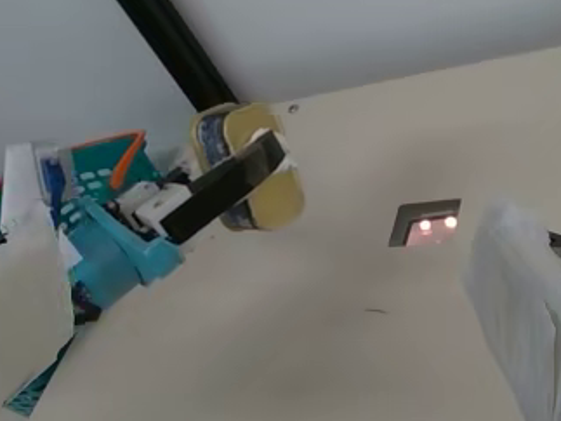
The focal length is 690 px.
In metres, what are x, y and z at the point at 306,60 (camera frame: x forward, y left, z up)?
(0.874, -0.034, 0.188)

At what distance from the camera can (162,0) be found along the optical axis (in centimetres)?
85.8

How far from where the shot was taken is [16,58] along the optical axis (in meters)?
1.084

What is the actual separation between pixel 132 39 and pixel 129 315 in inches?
16.24

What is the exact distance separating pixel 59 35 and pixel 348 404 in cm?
72.9

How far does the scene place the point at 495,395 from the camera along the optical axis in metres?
0.471

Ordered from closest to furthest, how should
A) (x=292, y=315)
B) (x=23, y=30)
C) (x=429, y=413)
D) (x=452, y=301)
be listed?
(x=429, y=413) < (x=452, y=301) < (x=292, y=315) < (x=23, y=30)

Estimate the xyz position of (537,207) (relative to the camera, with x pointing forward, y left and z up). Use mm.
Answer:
(563, -215, 2)

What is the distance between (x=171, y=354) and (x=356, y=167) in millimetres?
268

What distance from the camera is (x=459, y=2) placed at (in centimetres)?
73.8

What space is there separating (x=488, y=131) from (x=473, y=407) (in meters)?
0.289

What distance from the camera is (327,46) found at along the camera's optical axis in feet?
2.772

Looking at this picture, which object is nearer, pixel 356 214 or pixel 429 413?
pixel 429 413

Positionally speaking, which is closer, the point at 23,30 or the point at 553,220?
the point at 553,220

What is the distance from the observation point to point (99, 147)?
97.7 centimetres

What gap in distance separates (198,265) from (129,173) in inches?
7.40

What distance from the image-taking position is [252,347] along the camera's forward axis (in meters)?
0.621

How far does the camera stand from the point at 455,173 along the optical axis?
0.638m

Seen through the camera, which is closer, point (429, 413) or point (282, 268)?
point (429, 413)

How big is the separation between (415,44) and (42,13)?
53.4 cm

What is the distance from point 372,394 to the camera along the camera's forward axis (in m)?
0.524

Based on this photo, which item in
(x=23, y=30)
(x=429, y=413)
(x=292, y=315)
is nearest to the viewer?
(x=429, y=413)

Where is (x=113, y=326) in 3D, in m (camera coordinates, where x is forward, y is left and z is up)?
(0.746, 0.181, -0.127)
